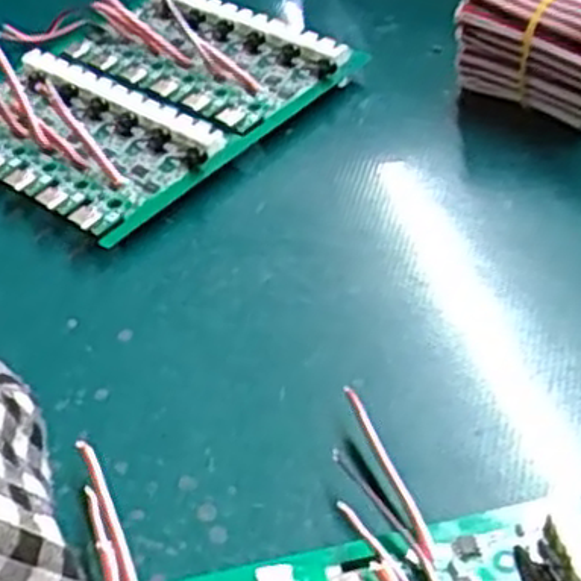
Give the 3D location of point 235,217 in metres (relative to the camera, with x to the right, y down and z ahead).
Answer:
(-0.017, -0.022, 0.305)

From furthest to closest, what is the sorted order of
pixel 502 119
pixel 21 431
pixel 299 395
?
pixel 502 119
pixel 299 395
pixel 21 431

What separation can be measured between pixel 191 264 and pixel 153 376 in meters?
0.04

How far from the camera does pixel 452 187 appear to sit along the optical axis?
0.31 meters

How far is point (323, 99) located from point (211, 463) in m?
0.15

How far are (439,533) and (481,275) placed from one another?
8.9 cm

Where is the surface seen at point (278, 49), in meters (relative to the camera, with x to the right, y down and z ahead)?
(-0.004, -0.084, 0.347)

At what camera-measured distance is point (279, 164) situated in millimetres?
324

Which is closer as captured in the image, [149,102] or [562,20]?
[562,20]

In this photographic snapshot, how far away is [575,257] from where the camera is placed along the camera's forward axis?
0.28m

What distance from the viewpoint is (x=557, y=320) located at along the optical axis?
0.26 m

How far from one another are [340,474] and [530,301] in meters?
0.08

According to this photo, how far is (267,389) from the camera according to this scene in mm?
254

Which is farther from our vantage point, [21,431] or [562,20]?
[562,20]

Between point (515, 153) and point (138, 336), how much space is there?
0.13 meters

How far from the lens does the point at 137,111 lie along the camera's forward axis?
33.1cm

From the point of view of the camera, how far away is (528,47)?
0.30 metres

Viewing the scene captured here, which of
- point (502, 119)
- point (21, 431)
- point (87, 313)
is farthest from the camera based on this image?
point (502, 119)

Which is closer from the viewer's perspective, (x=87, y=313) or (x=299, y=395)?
(x=299, y=395)

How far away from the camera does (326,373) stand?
25.5 cm

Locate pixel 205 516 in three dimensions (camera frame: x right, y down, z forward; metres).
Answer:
(-0.020, 0.052, 0.227)

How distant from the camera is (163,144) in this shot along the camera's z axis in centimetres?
31.7

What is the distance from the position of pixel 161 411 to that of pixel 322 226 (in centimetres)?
7.9
